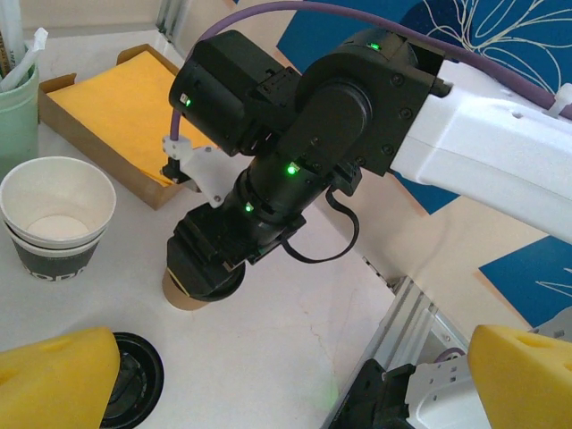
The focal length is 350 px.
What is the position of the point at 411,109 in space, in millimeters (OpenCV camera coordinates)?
(62, -52, 175)

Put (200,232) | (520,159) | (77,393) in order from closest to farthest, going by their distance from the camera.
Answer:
(77,393), (520,159), (200,232)

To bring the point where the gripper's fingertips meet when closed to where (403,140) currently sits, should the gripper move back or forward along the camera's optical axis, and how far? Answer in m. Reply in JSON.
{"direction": "forward", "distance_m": 0.093}

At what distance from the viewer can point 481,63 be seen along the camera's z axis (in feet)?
0.648

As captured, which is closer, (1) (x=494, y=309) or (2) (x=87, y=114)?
(2) (x=87, y=114)

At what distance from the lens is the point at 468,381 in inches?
12.27

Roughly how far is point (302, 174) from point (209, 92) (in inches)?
3.19

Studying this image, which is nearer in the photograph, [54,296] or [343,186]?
[343,186]

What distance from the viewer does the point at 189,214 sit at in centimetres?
29.2

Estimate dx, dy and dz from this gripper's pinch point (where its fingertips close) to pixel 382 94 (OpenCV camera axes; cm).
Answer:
(4.7, -9.5, 8.3)

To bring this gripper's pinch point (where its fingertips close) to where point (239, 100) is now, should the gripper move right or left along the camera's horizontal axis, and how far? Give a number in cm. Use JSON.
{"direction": "left", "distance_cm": 3.3}

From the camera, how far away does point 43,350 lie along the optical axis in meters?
0.078

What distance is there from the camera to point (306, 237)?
0.615 m

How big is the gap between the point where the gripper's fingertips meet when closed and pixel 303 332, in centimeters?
44.3

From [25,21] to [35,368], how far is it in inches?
27.09

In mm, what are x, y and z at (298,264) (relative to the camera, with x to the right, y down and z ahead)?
(20, 82, 576)

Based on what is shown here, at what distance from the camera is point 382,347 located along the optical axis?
1.880 feet

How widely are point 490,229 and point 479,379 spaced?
55.9 centimetres

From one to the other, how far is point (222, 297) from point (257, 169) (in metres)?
0.144

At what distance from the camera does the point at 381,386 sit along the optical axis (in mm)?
426

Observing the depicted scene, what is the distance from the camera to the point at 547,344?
0.077 m

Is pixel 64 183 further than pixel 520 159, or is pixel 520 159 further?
pixel 64 183

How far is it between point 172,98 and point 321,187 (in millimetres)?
118

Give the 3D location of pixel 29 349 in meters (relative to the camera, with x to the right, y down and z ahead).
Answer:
(-0.058, 0.030, 0.078)

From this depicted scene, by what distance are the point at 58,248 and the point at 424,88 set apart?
309mm

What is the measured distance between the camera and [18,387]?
0.209 feet

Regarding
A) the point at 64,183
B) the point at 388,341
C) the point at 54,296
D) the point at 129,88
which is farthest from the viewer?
the point at 388,341
